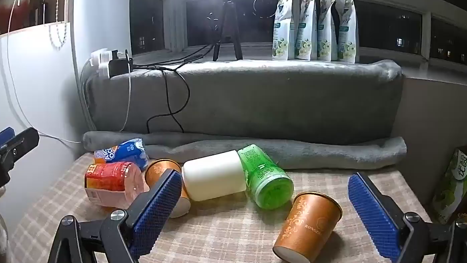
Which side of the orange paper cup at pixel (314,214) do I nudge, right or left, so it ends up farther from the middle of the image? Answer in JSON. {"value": "left"}
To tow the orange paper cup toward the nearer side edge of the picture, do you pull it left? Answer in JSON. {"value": "no"}
